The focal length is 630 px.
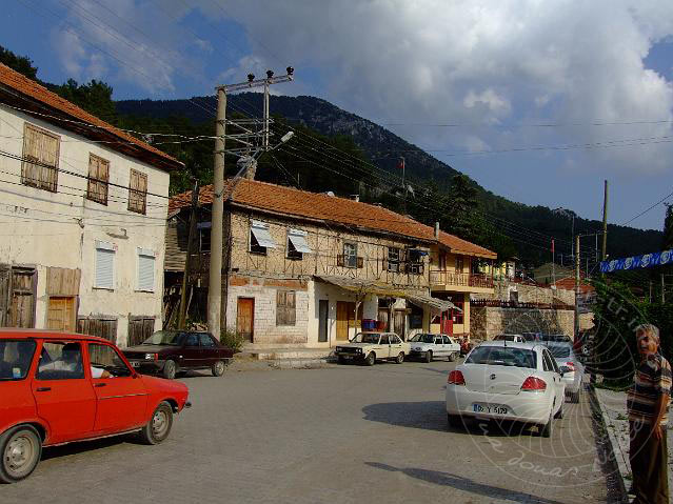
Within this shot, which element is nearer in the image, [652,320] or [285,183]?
[652,320]

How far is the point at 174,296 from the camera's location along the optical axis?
3090 centimetres

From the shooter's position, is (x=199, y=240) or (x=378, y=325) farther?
(x=378, y=325)

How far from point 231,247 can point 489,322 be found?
26.3m

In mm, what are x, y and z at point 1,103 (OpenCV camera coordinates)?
(-9801, -4345, 18305)

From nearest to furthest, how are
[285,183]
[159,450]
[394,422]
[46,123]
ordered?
[159,450]
[394,422]
[46,123]
[285,183]

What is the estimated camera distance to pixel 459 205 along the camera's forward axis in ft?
232

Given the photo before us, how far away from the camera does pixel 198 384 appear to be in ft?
56.0

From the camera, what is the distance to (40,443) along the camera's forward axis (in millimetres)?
6925

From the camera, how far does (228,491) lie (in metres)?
6.58

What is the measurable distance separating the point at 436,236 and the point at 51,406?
129 ft

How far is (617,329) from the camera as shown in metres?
19.4

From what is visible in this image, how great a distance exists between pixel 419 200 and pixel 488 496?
224ft

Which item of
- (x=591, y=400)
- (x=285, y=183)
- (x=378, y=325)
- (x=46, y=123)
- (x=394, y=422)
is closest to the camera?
(x=394, y=422)

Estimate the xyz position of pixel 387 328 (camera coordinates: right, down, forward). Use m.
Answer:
(3.14, 4.78, 38.84)

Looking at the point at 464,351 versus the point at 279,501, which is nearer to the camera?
the point at 279,501

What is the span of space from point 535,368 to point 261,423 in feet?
15.7

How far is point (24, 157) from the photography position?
1920 cm

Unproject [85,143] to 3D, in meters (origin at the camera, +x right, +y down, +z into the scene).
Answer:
(-8.78, -3.80, 21.90)

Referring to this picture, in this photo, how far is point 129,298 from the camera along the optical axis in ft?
80.2

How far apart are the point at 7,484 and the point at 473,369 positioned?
702 cm

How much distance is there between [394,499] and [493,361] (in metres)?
5.00

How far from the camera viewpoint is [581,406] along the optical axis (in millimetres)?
15721
